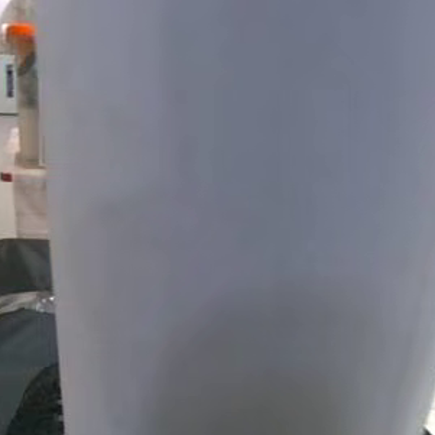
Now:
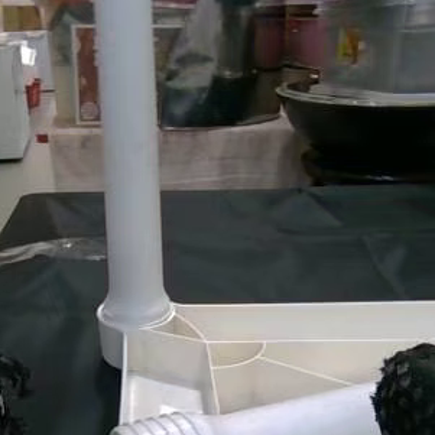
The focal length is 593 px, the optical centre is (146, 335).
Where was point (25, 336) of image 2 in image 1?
[16, 391]
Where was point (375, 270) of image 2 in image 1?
hidden
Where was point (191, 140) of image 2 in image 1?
hidden
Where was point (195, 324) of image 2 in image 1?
hidden
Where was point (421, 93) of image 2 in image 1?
hidden
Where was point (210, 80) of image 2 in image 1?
hidden
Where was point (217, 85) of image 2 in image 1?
hidden
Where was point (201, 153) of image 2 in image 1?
hidden
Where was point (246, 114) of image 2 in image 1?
hidden
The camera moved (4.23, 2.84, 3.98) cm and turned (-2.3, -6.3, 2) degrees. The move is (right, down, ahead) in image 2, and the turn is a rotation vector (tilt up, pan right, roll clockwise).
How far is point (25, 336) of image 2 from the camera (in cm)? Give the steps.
Match in image 1: (16, 391)
Lens distortion: small
Corrected for the turn = (16, 391) rotated by (2.3, 6.3, -2) degrees = (85, 370)
Parallax in x = 85 - 25 = 60 px
Pixels from centre = 85 - 146 = -61 px
Depth = (focal length * move right - pixels from centre * move ahead) / parallax = (593 * 4.23 - (-61) * 3.98) / 60 = (2508.39 - (-242.78)) / 60 = 2751.17 / 60 = 45.9 cm
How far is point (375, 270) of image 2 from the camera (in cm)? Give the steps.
Match in image 1: hidden, so can't triangulate
Depth ≈ 54.7 cm
